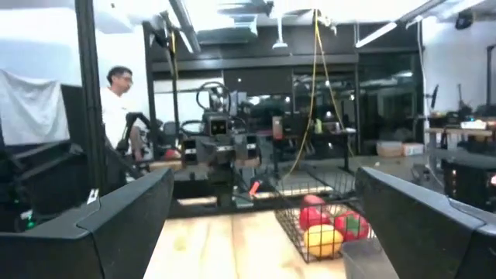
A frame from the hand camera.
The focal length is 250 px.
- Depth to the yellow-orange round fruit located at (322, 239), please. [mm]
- around 490mm
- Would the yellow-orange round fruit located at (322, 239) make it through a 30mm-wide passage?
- nope
